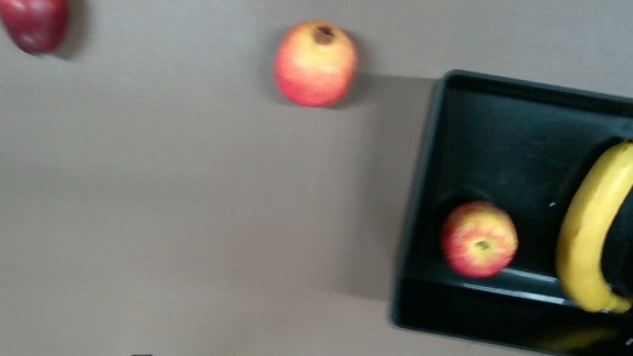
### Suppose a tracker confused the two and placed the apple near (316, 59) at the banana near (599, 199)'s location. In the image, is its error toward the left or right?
right

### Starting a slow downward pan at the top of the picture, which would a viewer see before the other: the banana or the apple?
the apple

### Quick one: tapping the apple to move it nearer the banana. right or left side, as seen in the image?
left

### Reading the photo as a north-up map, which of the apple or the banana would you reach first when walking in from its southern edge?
the banana

